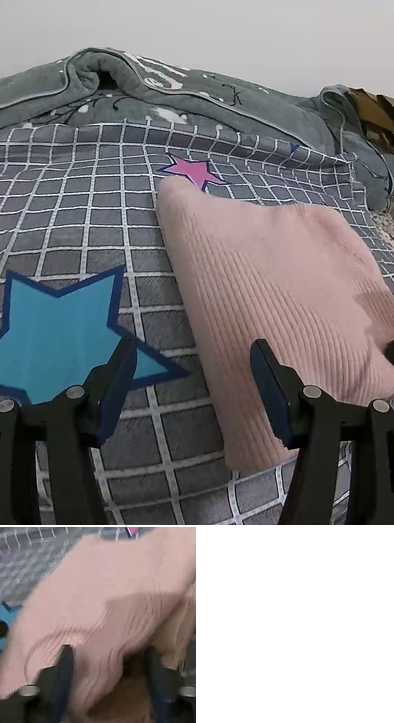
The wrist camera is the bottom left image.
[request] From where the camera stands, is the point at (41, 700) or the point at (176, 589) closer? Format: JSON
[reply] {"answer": "point at (41, 700)"}
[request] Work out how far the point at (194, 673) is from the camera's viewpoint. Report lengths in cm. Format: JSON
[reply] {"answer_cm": 15.8}
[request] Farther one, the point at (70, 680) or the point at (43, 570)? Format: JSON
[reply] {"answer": "point at (43, 570)"}
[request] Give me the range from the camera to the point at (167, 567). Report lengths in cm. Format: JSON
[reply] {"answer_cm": 14.9}
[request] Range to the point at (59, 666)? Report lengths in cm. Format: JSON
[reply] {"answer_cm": 10.2}
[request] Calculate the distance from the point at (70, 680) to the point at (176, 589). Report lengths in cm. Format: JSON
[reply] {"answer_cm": 9.1}
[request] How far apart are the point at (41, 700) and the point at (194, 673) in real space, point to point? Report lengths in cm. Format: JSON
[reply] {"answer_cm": 12.8}
